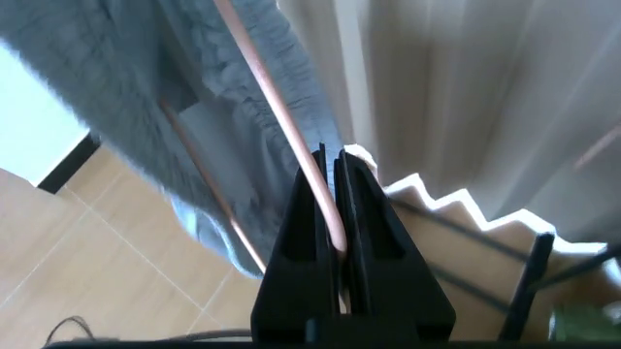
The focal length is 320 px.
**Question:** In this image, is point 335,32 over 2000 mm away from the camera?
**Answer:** No

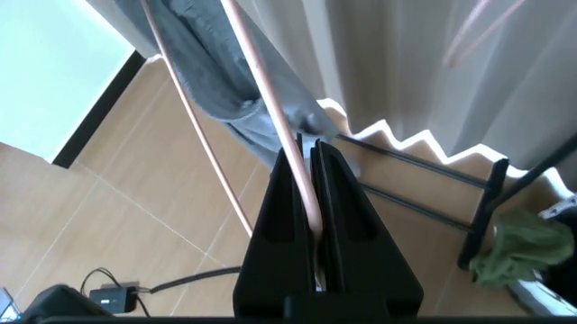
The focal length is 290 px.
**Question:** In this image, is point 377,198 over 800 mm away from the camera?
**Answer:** Yes

